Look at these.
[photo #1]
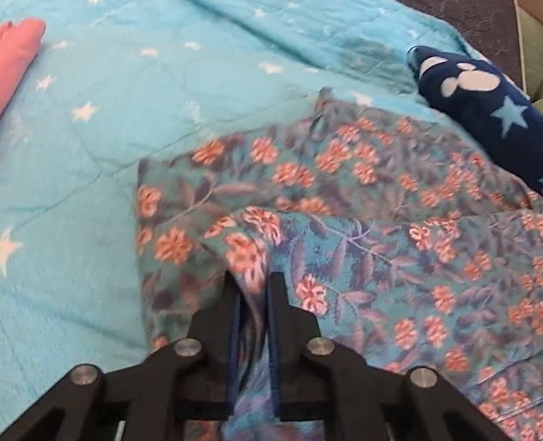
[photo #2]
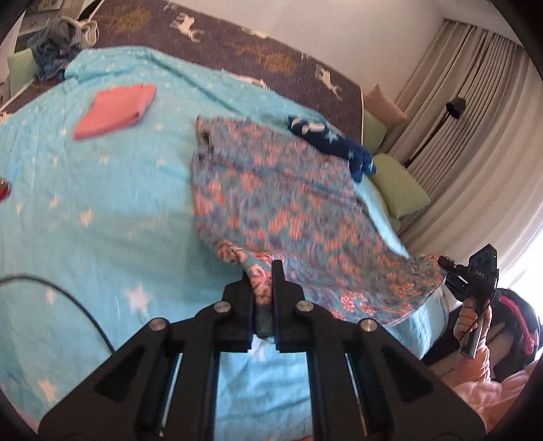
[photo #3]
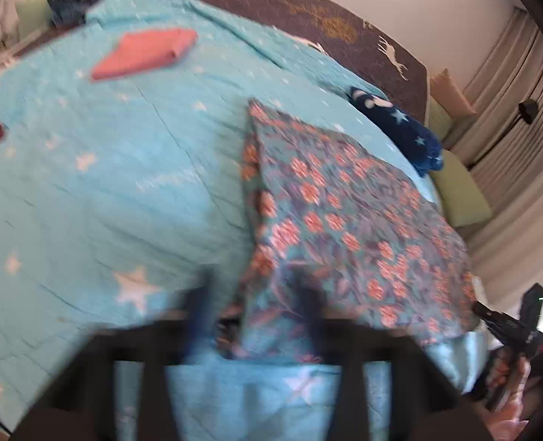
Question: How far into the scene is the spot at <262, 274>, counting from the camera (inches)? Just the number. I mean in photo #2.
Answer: 4.0

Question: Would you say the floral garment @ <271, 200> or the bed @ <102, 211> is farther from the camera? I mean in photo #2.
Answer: floral garment

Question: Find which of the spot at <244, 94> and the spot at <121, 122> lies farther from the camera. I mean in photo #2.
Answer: spot at <244, 94>

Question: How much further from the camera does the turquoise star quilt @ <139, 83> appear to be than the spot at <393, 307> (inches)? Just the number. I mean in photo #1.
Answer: 2.6

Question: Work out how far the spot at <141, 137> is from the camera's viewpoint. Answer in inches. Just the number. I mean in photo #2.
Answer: 12.0

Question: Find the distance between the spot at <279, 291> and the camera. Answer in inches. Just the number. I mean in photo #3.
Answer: 4.6

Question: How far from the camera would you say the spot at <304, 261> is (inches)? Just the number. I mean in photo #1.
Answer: 6.3

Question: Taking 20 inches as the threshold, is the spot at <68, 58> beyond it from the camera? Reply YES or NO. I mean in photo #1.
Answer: NO

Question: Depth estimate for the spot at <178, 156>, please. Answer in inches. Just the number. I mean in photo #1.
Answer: 7.2

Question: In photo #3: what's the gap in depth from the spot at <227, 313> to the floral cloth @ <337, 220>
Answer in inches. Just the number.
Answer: 2.7

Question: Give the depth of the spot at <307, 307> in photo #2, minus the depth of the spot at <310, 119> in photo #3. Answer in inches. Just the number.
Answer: -9.7

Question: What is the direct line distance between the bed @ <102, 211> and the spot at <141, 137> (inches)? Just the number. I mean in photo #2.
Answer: 7.2

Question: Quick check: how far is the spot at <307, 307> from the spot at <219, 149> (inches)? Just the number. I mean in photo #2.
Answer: 12.4

